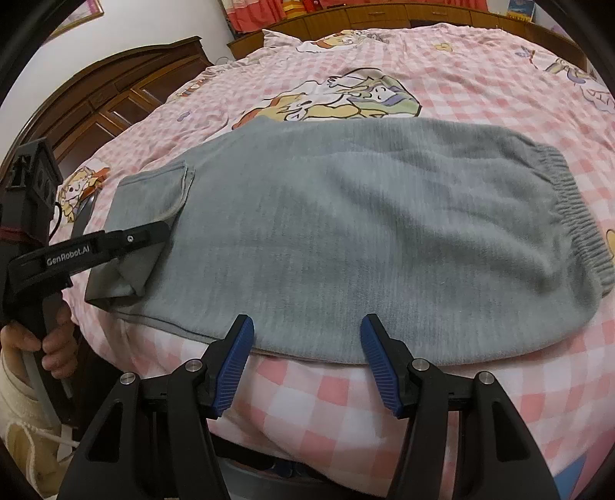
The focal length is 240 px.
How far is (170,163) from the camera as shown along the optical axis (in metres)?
0.227

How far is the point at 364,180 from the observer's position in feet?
0.456

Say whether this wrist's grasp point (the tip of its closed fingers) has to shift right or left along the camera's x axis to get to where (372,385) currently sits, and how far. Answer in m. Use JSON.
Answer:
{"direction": "right", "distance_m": 0.031}

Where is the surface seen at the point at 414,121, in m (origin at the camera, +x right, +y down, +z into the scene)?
(0.082, -0.105, 0.145)

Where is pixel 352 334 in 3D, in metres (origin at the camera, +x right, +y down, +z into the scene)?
(0.023, 0.039, 0.115)

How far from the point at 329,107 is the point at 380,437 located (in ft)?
0.957

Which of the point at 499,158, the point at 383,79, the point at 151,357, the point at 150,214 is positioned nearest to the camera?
the point at 499,158

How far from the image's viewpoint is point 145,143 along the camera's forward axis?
1.607 feet

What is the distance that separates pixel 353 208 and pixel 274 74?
0.509m

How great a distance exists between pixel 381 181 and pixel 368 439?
142 mm

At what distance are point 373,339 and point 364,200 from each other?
0.080 meters

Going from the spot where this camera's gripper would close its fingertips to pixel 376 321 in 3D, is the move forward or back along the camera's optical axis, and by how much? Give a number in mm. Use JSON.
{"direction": "back", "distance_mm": 25}

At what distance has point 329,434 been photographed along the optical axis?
0.294 feet

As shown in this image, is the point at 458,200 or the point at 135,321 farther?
the point at 135,321

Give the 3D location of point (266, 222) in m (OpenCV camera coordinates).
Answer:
(-0.026, -0.024, 0.151)

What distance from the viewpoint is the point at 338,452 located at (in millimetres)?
82

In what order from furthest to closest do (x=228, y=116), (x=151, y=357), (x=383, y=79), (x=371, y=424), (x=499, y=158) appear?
(x=228, y=116)
(x=383, y=79)
(x=151, y=357)
(x=499, y=158)
(x=371, y=424)

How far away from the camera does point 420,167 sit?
0.132 m

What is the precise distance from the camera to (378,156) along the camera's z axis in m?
0.146

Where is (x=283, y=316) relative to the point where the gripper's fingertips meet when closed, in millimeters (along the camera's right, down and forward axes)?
(-14, -4, 1)

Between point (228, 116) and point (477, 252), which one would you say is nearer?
point (477, 252)

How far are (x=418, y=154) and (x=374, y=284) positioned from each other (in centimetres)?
9.3

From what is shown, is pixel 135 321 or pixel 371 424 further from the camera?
pixel 135 321

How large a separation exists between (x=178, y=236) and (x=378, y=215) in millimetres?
160

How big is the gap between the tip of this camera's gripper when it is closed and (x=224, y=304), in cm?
5.7

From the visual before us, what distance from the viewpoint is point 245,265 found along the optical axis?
14.9 cm

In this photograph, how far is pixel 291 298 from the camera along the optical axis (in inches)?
5.21
